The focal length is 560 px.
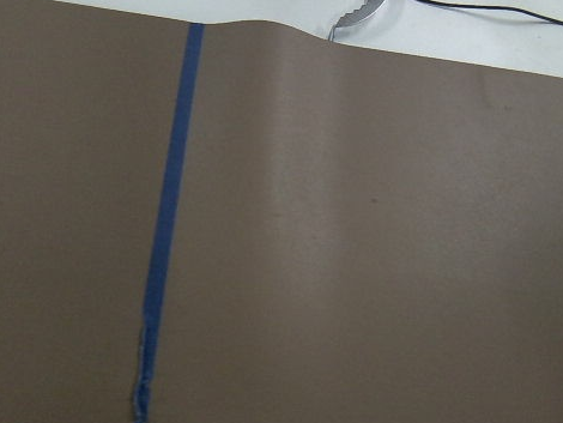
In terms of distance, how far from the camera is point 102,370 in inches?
11.29

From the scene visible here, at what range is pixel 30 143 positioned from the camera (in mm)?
333

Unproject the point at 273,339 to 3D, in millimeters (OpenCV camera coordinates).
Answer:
(-4, 69, 301)

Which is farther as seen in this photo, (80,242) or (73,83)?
(73,83)

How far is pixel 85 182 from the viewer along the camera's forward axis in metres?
0.326

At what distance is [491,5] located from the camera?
561 mm

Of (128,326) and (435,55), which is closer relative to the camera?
(128,326)

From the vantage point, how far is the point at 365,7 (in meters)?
0.521

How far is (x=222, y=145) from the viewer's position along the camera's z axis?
34.4cm

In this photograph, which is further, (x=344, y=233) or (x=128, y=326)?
(x=344, y=233)

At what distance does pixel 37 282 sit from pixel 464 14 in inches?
18.21

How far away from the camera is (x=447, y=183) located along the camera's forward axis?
34.9 centimetres

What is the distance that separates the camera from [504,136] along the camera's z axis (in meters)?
0.368

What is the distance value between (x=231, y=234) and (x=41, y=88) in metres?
0.148

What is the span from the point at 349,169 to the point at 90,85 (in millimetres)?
167

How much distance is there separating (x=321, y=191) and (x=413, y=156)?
6.7 cm

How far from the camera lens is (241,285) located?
31.1 centimetres

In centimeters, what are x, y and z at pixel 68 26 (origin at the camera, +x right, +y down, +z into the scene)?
(-13.5, -11.8, 36.7)

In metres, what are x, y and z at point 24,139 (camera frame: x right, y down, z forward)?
(-0.148, -0.042, 0.334)

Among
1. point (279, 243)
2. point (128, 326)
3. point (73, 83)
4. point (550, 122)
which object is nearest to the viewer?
point (128, 326)

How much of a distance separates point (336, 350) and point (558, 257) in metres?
0.155

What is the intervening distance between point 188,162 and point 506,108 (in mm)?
218

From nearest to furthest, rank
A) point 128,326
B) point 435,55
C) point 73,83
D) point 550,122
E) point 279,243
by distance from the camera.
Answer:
point 128,326 < point 279,243 < point 73,83 < point 550,122 < point 435,55
